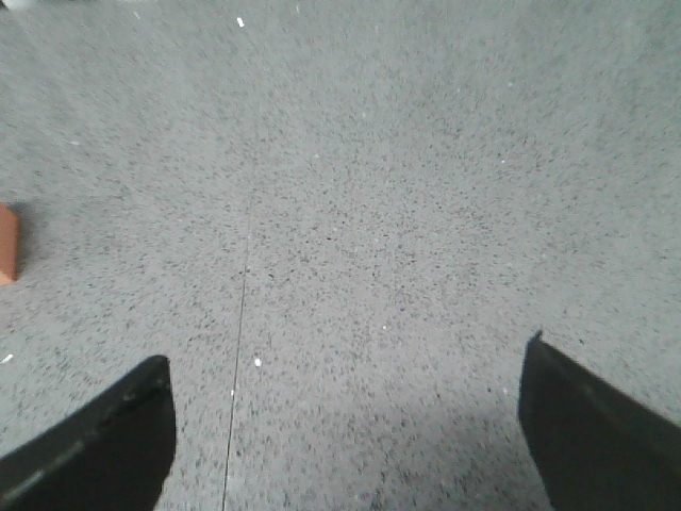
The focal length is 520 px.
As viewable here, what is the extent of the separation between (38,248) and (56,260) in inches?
0.78

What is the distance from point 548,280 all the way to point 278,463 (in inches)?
8.16

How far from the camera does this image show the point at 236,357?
334 mm

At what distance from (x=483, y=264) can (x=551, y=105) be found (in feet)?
0.555

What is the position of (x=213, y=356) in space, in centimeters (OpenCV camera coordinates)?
(-7.9, 7.2, 33.6)

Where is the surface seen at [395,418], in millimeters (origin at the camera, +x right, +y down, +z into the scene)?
(34, 103, 308)

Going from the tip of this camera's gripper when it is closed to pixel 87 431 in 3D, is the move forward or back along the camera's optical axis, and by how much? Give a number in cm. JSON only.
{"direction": "back", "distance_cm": 3.4}

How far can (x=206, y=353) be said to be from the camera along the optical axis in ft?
1.106

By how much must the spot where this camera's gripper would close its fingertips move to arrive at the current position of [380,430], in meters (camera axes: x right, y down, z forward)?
(0.022, 0.077, 0.189)

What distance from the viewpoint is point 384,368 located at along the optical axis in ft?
1.065

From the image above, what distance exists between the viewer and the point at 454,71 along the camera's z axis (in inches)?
18.44

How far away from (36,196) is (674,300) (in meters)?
0.466

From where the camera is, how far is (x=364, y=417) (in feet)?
1.015

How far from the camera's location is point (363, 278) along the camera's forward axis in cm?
36.0

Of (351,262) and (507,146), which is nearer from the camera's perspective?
(351,262)

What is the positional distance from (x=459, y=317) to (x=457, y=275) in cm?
3.2

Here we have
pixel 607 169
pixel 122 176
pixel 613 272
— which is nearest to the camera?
pixel 613 272

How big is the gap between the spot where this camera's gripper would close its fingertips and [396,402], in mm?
209

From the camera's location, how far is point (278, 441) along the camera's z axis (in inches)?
12.02

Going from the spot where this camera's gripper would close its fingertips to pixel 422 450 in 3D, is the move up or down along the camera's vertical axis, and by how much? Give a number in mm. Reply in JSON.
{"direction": "down", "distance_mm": 85}

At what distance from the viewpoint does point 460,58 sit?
1.567ft

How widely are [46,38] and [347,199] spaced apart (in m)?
0.372

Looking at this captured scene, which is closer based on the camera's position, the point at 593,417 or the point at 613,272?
the point at 593,417

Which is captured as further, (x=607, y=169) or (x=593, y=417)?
(x=607, y=169)

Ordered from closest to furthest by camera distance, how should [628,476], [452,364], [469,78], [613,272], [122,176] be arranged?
[628,476], [452,364], [613,272], [122,176], [469,78]

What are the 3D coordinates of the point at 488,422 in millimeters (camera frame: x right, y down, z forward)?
(88, 103, 304)

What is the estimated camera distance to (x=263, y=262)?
0.372m
